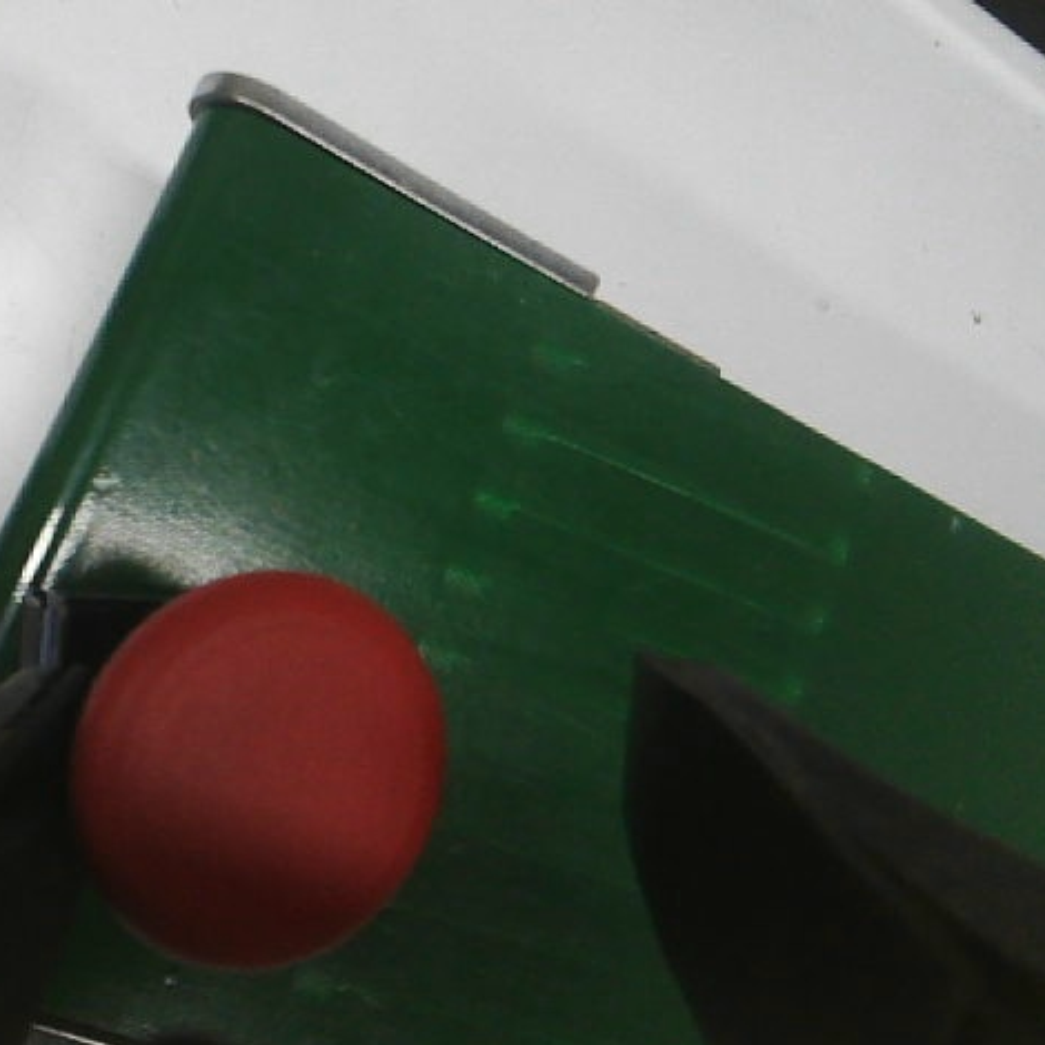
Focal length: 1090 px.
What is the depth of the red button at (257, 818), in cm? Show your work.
Actual span ~ 3.7 cm
Edges: (257, 572), (257, 966)
Apparent span = 966 - 572 = 394 px
Distance = focal length * actual span / apparent span = 1090 * 3.7 / 394 = 10.2 cm
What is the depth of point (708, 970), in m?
0.10
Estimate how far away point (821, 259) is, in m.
0.32
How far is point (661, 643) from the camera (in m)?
0.21
